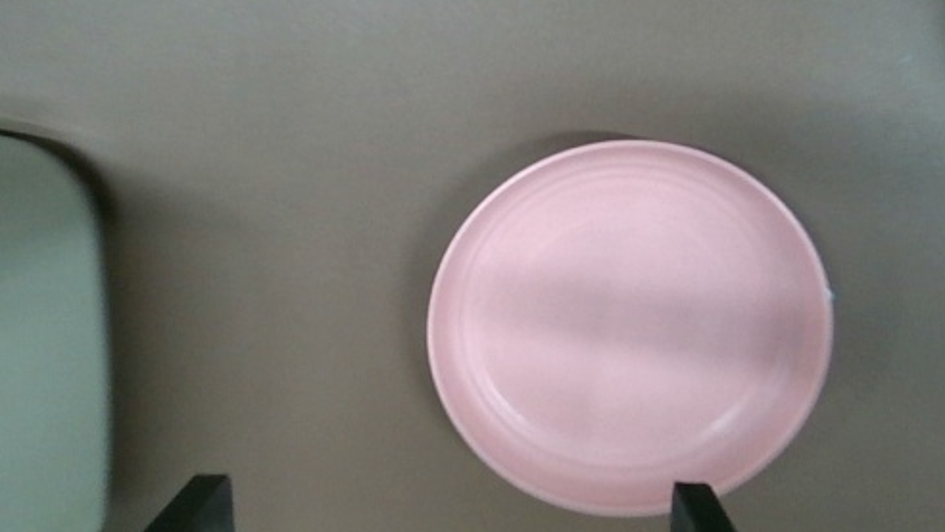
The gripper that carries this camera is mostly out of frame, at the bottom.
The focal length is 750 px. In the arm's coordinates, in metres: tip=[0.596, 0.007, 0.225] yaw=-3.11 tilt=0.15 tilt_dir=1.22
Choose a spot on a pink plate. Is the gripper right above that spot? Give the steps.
Pink plate: at (629, 325)
Going straight down, the gripper lands at: (503, 262)
Gap right in the image ~ 0.066 m
Gap up in the image ~ -0.036 m
Image right, in the arm's axes = (cos(yaw), sin(yaw)) = (cos(-3.11), sin(-3.11)) = (-1.000, -0.032)
Image up, in the arm's axes = (-sin(yaw), cos(yaw)) = (0.032, -1.000)
Move = gap right * image right + gap up * image up = 0.066 * (-1.000, -0.032) + (-0.036) * (0.032, -1.000) = (-0.067, 0.034) m
New position = tip + move = (0.596, 0.007) + (-0.067, 0.034) = (0.529, 0.041) m
Length of the move = sqrt((-0.067)**2 + 0.034**2) = 0.075 m
Lined up (within 0.02 m)? 0.075 >= 0.02, so no
